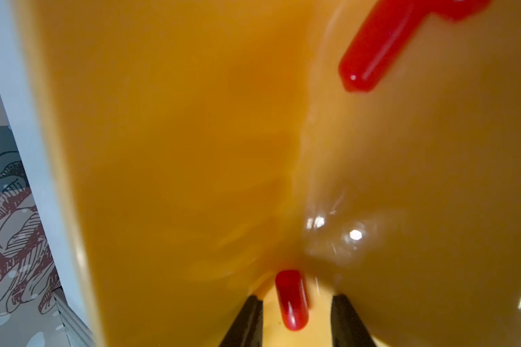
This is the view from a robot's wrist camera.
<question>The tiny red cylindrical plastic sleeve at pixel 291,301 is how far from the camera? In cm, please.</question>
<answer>9.9</answer>
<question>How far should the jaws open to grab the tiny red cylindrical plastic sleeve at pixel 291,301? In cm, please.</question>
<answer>1.3</answer>
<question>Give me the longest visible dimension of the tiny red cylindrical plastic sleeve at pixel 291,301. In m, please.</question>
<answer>0.025</answer>
